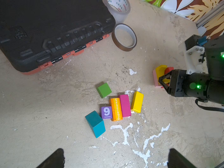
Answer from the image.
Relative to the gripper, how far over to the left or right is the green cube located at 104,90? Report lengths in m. left by 0.029 m
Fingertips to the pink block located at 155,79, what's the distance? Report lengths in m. approx. 0.346 m
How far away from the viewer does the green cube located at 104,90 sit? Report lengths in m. approx. 0.292 m
